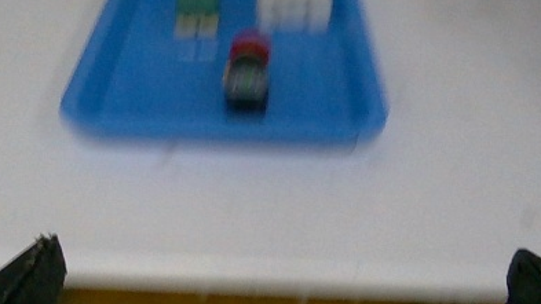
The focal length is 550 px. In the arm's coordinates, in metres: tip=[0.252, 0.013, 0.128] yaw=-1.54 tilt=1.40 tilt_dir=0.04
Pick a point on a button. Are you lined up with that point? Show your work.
Button: pixel (247, 70)
Going straight down, the gripper lands: below the image
Gap right in the image ≈ 0.005 m
Gap up in the image ≈ 0.329 m
Image right, in the arm's axes = (cos(yaw), sin(yaw)) = (cos(-1.54), sin(-1.54)) = (0.031, -1.000)
Image up, in the arm's axes = (-sin(yaw), cos(yaw)) = (1.000, 0.031)
Move = gap right × image right + gap up × image up = 0.005 × (0.031, -1.000) + 0.329 × (1.000, 0.031) = (0.329, 0.005) m
Target = tip + move = (0.252, 0.013) + (0.329, 0.005) = (0.581, 0.018) m
Length of the move = √(0.329² + 0.005²) = 0.329 m
Lined up (within 0.02 m)? 0.329 ≥ 0.02, so no
